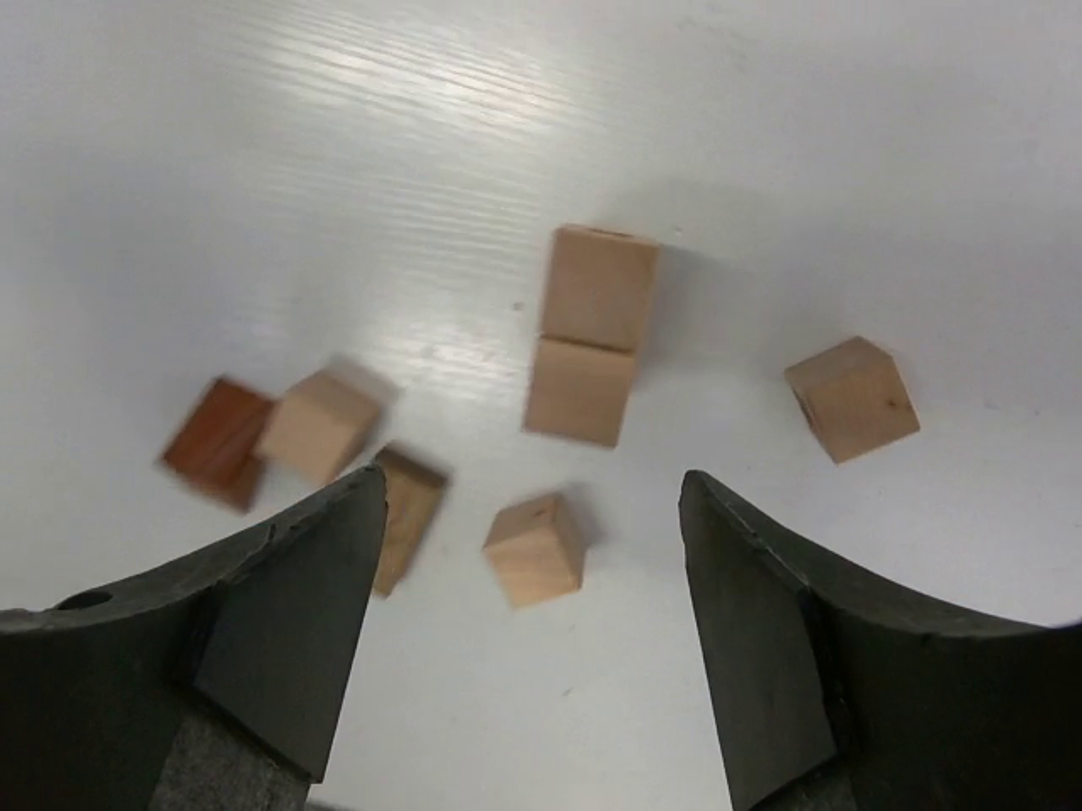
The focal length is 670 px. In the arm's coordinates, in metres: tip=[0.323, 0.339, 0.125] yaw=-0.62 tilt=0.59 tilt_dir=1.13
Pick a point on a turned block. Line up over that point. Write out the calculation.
Turned block: at (851, 389)
Where the gripper would land: (559, 411)
Gap right in the picture ≈ 0.092 m
Gap up in the picture ≈ 0.002 m
Picture right, in the arm's axes = (cos(yaw), sin(yaw)) = (cos(-0.62), sin(-0.62)) = (0.814, -0.581)
Picture up, in the arm's axes = (-sin(yaw), cos(yaw)) = (0.581, 0.814)
Move = gap right · picture right + gap up · picture up = 0.092 · (0.814, -0.581) + 0.002 · (0.581, 0.814) = (0.076, -0.052) m
Goal = tip + move = (0.323, 0.339) + (0.076, -0.052) = (0.399, 0.287) m
Distance to move = √(0.076² + (-0.052)²) = 0.092 m
Lined up before moving (within 0.02 m)? 0.092 ≥ 0.02, so no
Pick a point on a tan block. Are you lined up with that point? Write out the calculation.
Tan block: at (602, 271)
Where the gripper would land: (559, 411)
Gap right in the picture ≈ 0.012 m
Gap up in the picture ≈ 0.042 m
Picture right, in the arm's axes = (cos(yaw), sin(yaw)) = (cos(-0.62), sin(-0.62)) = (0.814, -0.581)
Picture up, in the arm's axes = (-sin(yaw), cos(yaw)) = (0.581, 0.814)
Move = gap right · picture right + gap up · picture up = 0.012 · (0.814, -0.581) + 0.042 · (0.581, 0.814) = (0.034, 0.027) m
Goal = tip + move = (0.323, 0.339) + (0.034, 0.027) = (0.357, 0.366) m
Distance to move = √(0.034² + 0.027²) = 0.043 m
Lined up (within 0.02 m)? 0.043 ≥ 0.02, so no
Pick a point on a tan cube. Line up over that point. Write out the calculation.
Tan cube: at (322, 423)
Where the gripper would land: (559, 411)
Gap right in the picture ≈ -0.091 m
Gap up in the picture ≈ -0.017 m
Picture right, in the arm's axes = (cos(yaw), sin(yaw)) = (cos(-0.62), sin(-0.62)) = (0.814, -0.581)
Picture up, in the arm's axes = (-sin(yaw), cos(yaw)) = (0.581, 0.814)
Move = gap right · picture right + gap up · picture up = -0.091 · (0.814, -0.581) + (-0.017) · (0.581, 0.814) = (-0.084, 0.039) m
Goal = tip + move = (0.323, 0.339) + (-0.084, 0.039) = (0.239, 0.378) m
Distance to move = √((-0.084)² + 0.039²) = 0.093 m
Lined up before moving (within 0.02 m)? 0.093 ≥ 0.02, so no
